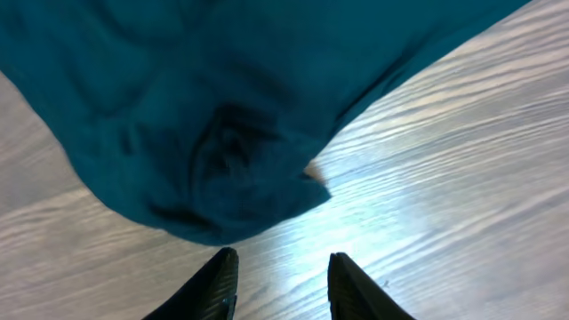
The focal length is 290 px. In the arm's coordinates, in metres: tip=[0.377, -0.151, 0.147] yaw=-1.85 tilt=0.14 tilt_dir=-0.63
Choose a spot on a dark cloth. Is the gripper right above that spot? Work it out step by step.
Dark cloth: pixel (192, 94)
Spot straight below the gripper: (276, 153)
Error right in the picture ≈ -0.063 m
Error up in the picture ≈ 0.039 m
Picture right, in the arm's axes = (cos(yaw), sin(yaw)) = (cos(-1.85), sin(-1.85)) = (-0.276, -0.961)
Picture up, in the arm's axes = (-sin(yaw), cos(yaw)) = (0.961, -0.276)
Move = error right · picture right + error up · picture up = -0.063 · (-0.276, -0.961) + 0.039 · (0.961, -0.276) = (0.055, 0.050) m
New position = tip + move = (0.377, -0.151) + (0.055, 0.050) = (0.432, -0.101) m
Distance to move = √(0.055² + 0.050²) = 0.074 m
Lined up (within 0.02 m)? 0.074 ≥ 0.02, so no
